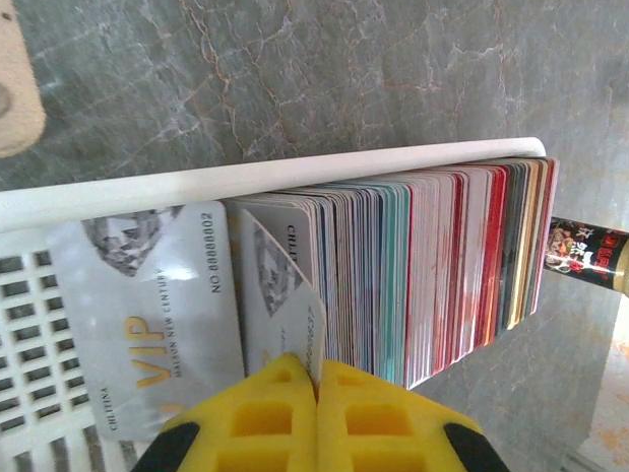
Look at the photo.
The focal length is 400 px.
[request] what's the real distance the spot at x=352, y=382 to the spot at x=501, y=181
[reply] Around 11.6 cm.
[request] Identify the one closer to the camera: the spot at x=501, y=181 or the spot at x=217, y=29.
[reply] Looks like the spot at x=217, y=29.
[request] How far from the spot at x=334, y=85 is the spot at x=217, y=29?
[reply] Estimated: 5.2 cm.
[request] For this image, determine the depth of the spot at x=334, y=85.
[reply] I'd estimate 16.4 cm.
[request] Tell me which of the spot at x=352, y=382 and the spot at x=416, y=70 sits nearer to the lens.
[reply] The spot at x=352, y=382 is in front.
[request] whats closer to the camera the spot at x=115, y=266 or the spot at x=557, y=210
[reply] I'd say the spot at x=115, y=266.
[request] The spot at x=416, y=70 from the spot at x=557, y=210, distance?
[reply] It's about 20.4 cm.
